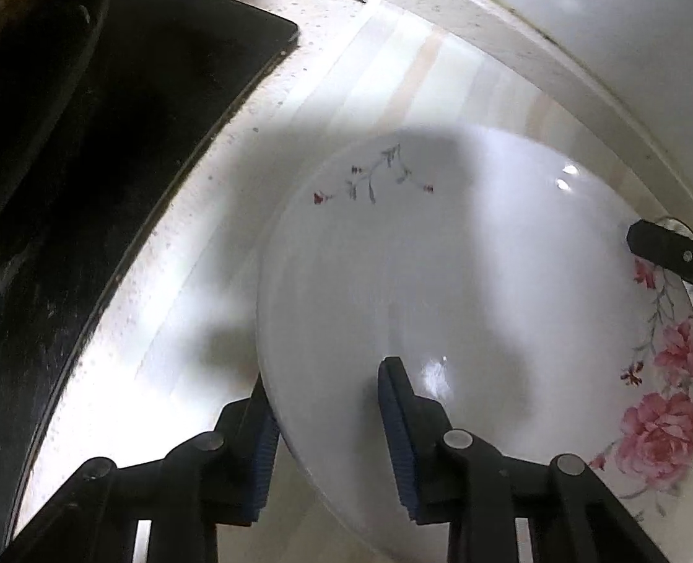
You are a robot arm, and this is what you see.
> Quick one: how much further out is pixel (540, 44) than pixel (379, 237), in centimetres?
6.0 cm.
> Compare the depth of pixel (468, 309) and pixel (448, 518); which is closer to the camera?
Pixel (448, 518).
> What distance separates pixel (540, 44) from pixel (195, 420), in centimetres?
30.5 cm.
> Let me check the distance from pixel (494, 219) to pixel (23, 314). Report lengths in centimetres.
22.2 cm.
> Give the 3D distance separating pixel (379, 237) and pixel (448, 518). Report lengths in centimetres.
10.0 cm.
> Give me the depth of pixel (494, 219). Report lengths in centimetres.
15.8 cm.
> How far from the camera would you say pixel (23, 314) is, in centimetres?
12.9 cm.
